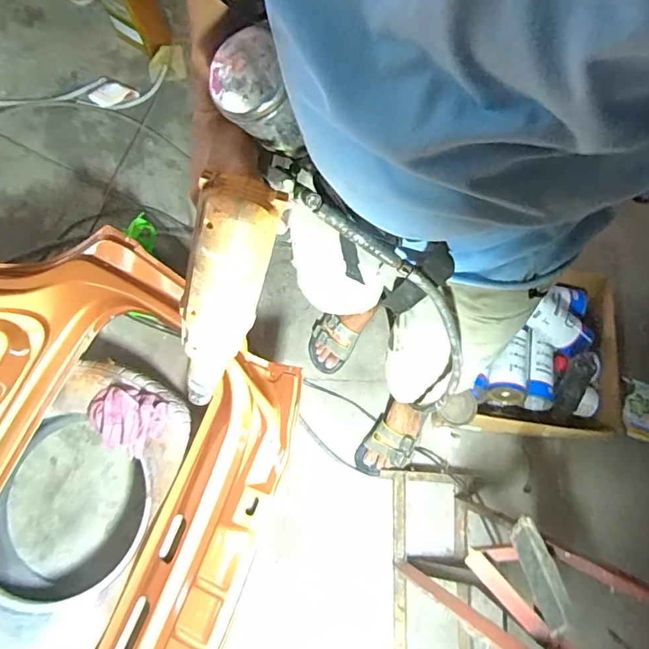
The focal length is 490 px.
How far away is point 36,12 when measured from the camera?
155.4 centimetres

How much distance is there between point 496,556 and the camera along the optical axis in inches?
30.23

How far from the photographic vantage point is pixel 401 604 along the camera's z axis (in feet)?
3.66

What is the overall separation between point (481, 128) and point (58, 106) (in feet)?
5.27

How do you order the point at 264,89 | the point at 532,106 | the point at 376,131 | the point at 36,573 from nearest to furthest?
1. the point at 532,106
2. the point at 376,131
3. the point at 264,89
4. the point at 36,573

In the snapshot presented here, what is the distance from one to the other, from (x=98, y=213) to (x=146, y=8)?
0.66 m

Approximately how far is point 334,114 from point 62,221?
1.32m

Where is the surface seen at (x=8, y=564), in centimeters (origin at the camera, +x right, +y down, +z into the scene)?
(-71.0, 54.0, 114.7)

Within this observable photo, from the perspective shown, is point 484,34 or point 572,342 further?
point 572,342

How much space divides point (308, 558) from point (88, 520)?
0.53 m

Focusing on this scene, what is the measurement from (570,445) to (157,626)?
1016mm

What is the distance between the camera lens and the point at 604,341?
3.653ft

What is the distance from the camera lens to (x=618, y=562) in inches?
42.29

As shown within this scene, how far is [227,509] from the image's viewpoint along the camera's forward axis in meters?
0.95

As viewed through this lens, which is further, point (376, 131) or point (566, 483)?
point (566, 483)

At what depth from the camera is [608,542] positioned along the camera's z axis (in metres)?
1.10

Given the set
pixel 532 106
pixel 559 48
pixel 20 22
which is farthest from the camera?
pixel 20 22

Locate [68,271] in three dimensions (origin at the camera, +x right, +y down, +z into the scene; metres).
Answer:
(-0.525, -0.109, 1.031)

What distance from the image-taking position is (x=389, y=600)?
3.947 feet

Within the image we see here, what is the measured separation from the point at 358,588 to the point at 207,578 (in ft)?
1.48

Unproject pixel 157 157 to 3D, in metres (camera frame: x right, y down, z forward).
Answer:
(-0.485, -0.488, 1.449)

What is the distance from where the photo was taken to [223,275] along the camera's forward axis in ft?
1.43

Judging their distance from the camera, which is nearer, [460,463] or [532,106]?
[532,106]
